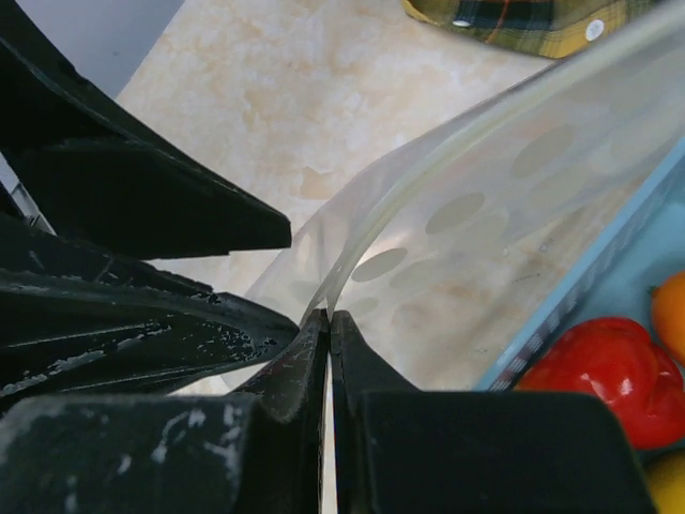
Which of the surface at <224, 144> and the surface at <619, 313> is at the front, depth-wise? Answer in a sentence.
=> In the comparison between the surface at <224, 144> and the surface at <619, 313>, the closer to the camera is the surface at <619, 313>.
Which of the surface at <401, 315> and the surface at <663, 409> is at the front, depth-wise? Answer in a sentence.
=> In the comparison between the surface at <401, 315> and the surface at <663, 409>, the closer to the camera is the surface at <663, 409>.
Which of the surface at <254, 80> and the surface at <63, 64> is at the front, depth-wise? Answer in a sentence.
=> In the comparison between the surface at <254, 80> and the surface at <63, 64>, the closer to the camera is the surface at <63, 64>.
From where this photo was taken, how far away is the surface at <237, 30>? (in meters) Use a full sentence.
=> The camera's distance to the surface at <237, 30> comes out to 0.450 metres.
how far is the surface at <254, 80> from the surface at <401, 315> in real life
(in meters) Answer in a sentence.
=> From the surface at <401, 315> to the surface at <254, 80> it is 0.283 metres.
